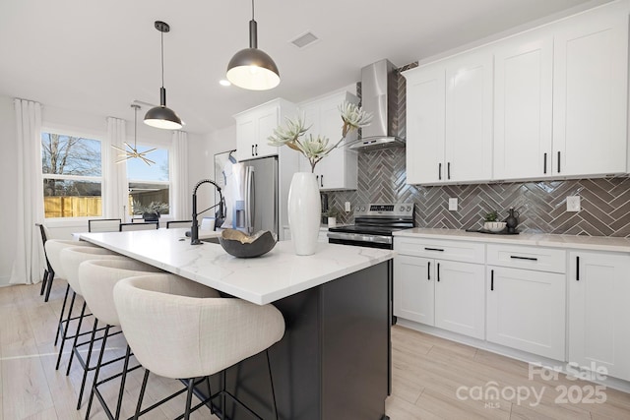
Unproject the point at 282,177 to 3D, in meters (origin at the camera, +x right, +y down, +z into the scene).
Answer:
(-0.43, -0.43, 3.77)

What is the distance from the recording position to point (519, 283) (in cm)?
209

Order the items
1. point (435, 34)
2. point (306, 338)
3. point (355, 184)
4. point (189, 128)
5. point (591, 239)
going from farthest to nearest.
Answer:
1. point (189, 128)
2. point (355, 184)
3. point (435, 34)
4. point (591, 239)
5. point (306, 338)

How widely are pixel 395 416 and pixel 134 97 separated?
4814 millimetres

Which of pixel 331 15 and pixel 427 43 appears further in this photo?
pixel 427 43

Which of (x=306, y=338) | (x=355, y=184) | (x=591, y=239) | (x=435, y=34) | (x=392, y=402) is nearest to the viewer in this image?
(x=306, y=338)

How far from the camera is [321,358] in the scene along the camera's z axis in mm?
1109

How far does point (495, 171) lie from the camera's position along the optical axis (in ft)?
7.92

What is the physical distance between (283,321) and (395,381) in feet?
3.94

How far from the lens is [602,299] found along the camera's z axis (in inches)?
71.2

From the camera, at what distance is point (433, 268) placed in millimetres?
2480

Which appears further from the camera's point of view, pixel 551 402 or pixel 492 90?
pixel 492 90

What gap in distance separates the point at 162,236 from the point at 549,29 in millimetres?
3410

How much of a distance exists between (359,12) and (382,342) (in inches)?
97.1

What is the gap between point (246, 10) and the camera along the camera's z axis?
7.55 feet

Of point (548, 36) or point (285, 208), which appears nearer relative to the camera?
point (548, 36)

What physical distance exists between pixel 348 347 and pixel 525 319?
5.30 feet

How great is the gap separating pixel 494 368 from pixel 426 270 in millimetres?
818

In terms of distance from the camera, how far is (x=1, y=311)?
3117 mm

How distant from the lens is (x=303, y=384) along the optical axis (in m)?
1.16

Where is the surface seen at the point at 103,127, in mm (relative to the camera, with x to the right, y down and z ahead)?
(-3651, -1430, 4938)

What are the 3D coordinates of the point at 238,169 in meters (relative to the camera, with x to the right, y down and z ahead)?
(-1.12, -0.59, 4.18)

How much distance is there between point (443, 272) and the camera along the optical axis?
243cm
